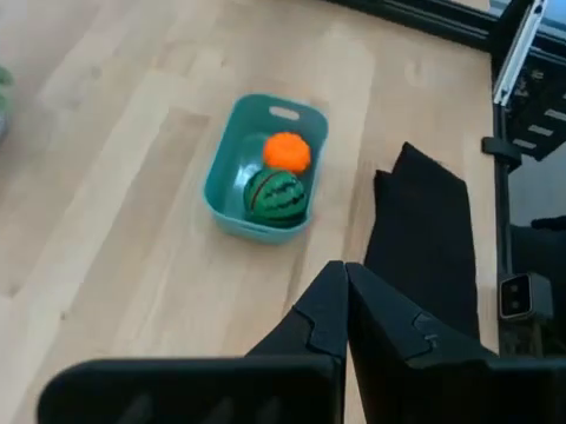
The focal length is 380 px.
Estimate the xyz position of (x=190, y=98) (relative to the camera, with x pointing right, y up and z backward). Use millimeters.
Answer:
(-113, 140, -482)

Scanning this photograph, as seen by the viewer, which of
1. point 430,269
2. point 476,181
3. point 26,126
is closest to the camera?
point 430,269

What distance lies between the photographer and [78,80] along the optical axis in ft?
1.545

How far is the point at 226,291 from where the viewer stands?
0.381 m

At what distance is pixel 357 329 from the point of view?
0.086m

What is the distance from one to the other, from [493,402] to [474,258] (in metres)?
0.433

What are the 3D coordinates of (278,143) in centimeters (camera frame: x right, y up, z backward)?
(-0.4, 7.5, -41.9)

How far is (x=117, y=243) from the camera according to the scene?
39.0cm

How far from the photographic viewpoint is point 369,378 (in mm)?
78

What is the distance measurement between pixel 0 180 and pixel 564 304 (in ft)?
2.759

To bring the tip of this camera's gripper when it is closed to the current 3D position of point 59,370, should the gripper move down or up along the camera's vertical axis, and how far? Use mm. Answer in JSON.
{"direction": "down", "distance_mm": 114}

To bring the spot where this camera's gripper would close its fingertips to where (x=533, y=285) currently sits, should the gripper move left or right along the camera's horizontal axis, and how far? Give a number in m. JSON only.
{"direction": "right", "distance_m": 0.235}

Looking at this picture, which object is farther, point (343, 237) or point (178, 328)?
point (343, 237)

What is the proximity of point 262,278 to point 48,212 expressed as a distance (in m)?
0.221

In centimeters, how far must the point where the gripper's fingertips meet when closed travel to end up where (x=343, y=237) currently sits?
32.0

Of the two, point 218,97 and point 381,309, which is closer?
point 381,309

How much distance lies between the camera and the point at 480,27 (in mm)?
614

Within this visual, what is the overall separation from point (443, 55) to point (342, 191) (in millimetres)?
323

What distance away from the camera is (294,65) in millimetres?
532

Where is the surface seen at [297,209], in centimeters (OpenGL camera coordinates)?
(1.5, 0.3, -37.5)

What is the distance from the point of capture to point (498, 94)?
55.7 centimetres

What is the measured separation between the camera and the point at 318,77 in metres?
0.529

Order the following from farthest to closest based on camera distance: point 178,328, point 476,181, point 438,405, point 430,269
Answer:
point 476,181 → point 430,269 → point 178,328 → point 438,405

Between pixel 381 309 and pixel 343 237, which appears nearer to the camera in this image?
pixel 381 309

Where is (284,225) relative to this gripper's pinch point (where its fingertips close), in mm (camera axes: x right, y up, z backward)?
(-16, 7, -270)

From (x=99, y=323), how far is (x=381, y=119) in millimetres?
405

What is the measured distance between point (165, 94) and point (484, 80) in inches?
18.70
